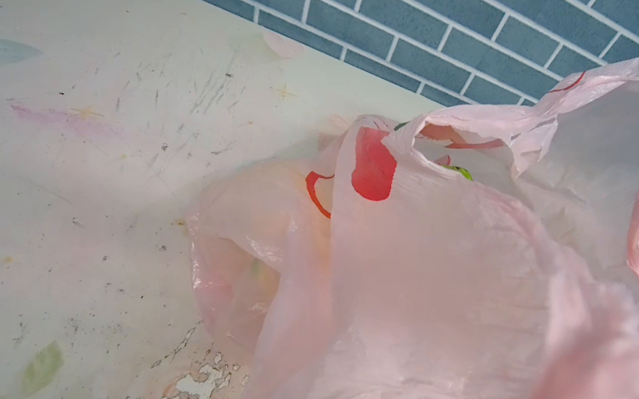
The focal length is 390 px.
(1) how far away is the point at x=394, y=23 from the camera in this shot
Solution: Approximately 59.0cm.
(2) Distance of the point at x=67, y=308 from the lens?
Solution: Roughly 27.8cm.
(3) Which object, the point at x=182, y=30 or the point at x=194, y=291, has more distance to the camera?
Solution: Looks like the point at x=182, y=30.
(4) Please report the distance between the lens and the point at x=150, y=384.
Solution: Depth: 25.5cm.
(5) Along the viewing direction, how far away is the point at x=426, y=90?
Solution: About 64.3cm from the camera.
